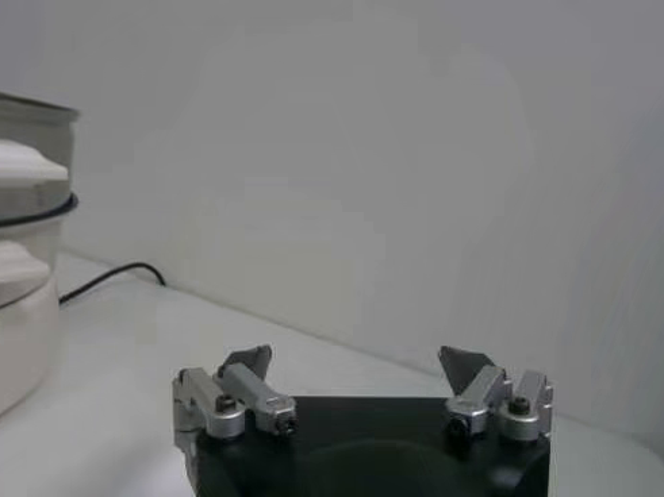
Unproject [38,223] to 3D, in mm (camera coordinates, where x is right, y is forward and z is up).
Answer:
(-189, 285, 16)

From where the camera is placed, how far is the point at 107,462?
0.30m

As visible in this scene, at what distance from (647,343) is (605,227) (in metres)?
0.12

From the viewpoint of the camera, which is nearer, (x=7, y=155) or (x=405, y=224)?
(x=7, y=155)

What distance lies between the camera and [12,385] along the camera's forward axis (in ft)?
1.02

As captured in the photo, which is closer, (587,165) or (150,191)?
(587,165)

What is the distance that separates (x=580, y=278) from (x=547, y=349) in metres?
0.08

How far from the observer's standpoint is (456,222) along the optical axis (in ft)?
1.58

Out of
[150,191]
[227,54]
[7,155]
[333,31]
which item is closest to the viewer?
[7,155]

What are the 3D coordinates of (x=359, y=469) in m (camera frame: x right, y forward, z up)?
(0.008, 0.127, -0.064)

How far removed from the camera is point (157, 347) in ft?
1.50

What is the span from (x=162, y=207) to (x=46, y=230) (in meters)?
0.32

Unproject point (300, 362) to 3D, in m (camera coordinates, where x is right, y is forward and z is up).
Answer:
(-0.034, 0.486, -0.125)

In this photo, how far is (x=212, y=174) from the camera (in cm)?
57.9

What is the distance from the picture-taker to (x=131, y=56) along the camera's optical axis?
1.977 feet

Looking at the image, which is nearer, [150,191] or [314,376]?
[314,376]

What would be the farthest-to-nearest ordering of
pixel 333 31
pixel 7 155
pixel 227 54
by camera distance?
pixel 227 54
pixel 333 31
pixel 7 155

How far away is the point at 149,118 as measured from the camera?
23.85 inches

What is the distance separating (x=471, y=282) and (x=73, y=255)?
0.58 metres

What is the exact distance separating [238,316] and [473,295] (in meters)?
0.29

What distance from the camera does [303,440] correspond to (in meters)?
0.14

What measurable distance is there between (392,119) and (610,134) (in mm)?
215

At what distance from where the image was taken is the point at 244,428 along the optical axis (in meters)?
0.15
